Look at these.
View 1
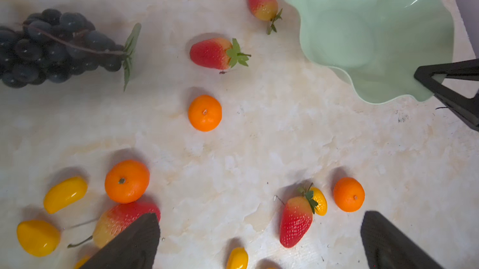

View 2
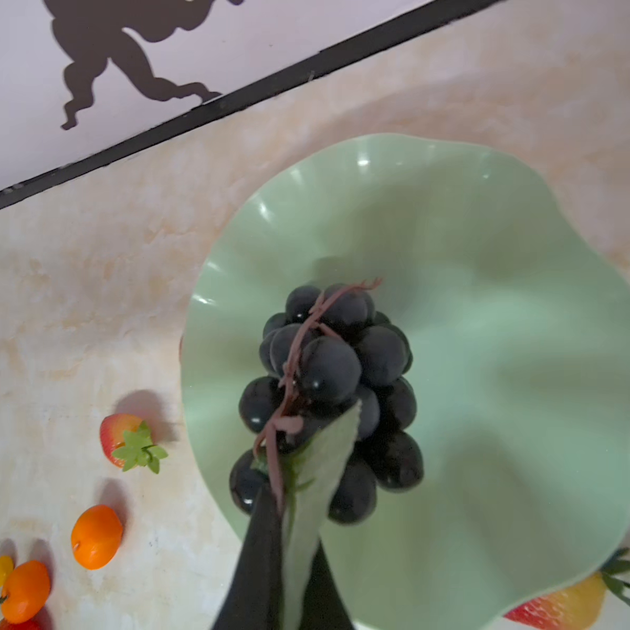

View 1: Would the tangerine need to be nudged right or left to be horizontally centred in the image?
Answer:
left
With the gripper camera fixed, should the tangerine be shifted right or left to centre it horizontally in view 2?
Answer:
right
